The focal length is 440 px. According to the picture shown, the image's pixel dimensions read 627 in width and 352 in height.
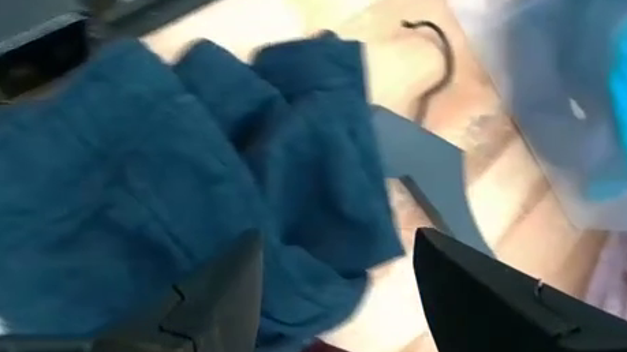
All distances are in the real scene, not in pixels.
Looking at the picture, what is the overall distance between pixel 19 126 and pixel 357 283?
0.453 ft

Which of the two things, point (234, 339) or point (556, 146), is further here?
point (556, 146)

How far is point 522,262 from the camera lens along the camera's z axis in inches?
12.37

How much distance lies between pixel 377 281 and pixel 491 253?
87 millimetres

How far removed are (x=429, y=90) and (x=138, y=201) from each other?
0.21m

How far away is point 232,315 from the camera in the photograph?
0.07 metres

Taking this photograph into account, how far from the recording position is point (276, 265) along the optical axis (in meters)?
0.15

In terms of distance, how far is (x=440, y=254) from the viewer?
0.09 metres

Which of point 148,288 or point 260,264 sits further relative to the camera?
point 148,288

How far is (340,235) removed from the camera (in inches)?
7.44

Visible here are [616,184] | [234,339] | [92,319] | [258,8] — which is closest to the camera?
[234,339]

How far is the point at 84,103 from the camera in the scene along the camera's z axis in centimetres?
14.5

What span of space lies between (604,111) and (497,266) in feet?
0.82

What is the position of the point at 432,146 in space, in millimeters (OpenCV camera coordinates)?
(74, -18, 280)

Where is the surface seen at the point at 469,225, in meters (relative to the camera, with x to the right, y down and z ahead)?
(0.098, 0.031, 0.282)

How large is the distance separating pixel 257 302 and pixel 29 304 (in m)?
0.08

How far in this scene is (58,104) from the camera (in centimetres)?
14.3

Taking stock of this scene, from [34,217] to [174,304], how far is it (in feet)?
0.30

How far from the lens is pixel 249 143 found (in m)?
0.17

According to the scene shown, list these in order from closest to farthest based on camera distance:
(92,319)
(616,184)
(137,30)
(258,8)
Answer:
(92,319), (137,30), (258,8), (616,184)

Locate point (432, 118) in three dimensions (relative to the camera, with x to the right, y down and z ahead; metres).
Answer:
(0.078, -0.038, 0.295)

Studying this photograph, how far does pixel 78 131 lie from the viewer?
0.14 meters

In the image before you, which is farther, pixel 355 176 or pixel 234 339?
pixel 355 176
